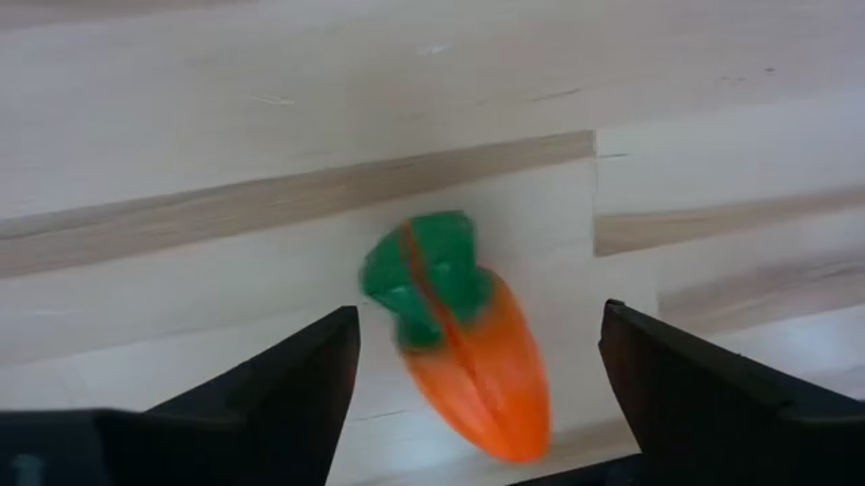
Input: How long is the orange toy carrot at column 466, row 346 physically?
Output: Approximately 2.9 inches
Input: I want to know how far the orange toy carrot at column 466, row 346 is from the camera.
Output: Approximately 4.5 inches
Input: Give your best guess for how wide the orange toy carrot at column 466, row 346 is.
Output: Approximately 1.4 inches
